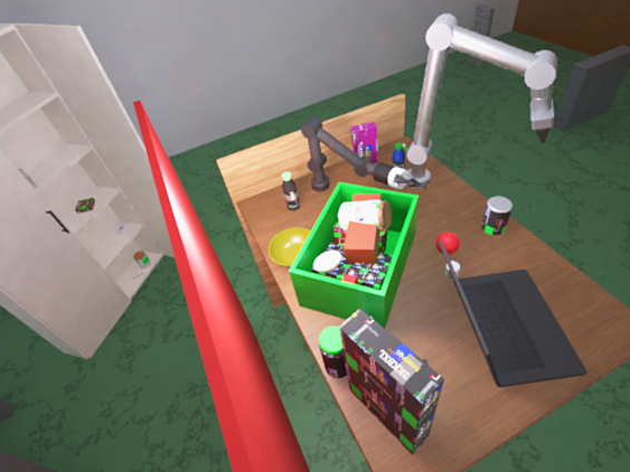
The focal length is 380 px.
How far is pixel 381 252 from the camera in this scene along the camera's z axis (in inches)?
45.83

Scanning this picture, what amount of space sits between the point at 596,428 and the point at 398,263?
1235 millimetres

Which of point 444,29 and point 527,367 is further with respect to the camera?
point 444,29

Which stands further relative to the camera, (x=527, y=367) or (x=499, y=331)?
(x=499, y=331)

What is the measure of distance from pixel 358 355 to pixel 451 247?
0.57 meters

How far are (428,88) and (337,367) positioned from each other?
0.85 meters

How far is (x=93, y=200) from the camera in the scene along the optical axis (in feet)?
6.64

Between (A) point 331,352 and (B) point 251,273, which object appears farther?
(B) point 251,273

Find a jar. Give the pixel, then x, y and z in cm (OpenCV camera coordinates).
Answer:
[366, 214], at (14.9, -6.2, 107.7)

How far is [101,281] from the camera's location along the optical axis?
2049 millimetres

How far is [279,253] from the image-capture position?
1.27 metres

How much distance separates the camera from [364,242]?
3.431 ft

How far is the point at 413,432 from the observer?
72.4cm

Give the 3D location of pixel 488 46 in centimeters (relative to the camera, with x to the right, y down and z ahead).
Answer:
(46.2, -50.3, 97.9)

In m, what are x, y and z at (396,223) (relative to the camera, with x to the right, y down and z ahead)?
(0.273, -0.042, 1.243)

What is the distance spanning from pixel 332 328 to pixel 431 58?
2.661 ft

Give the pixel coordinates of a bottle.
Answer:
(290, 192)

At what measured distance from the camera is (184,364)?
1.95m

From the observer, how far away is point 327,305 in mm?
1059

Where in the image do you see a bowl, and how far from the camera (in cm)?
(288, 245), 129.4 cm
